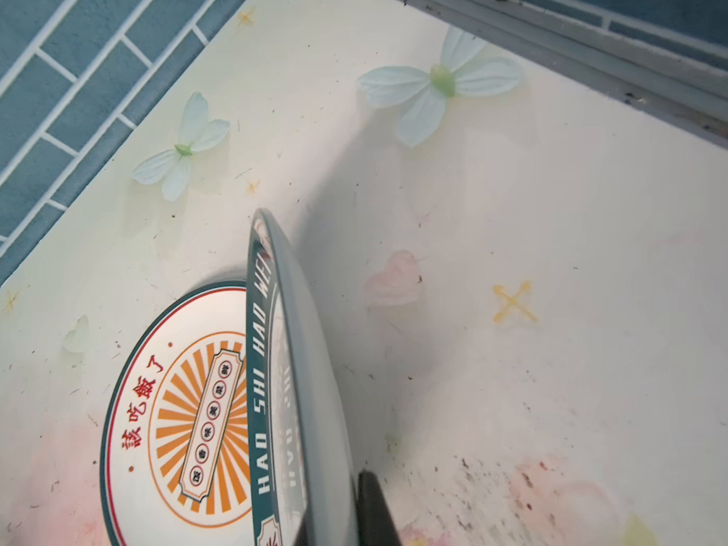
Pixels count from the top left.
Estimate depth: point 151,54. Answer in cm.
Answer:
I'd estimate 38.1 centimetres.
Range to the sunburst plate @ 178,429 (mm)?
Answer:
Maybe 226 millimetres.
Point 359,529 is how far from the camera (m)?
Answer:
The camera is 0.071 metres from point 359,529.
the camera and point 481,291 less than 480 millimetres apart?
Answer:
Yep
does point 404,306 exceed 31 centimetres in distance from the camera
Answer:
Nope
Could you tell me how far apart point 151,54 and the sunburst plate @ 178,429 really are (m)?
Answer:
About 0.372 metres apart.
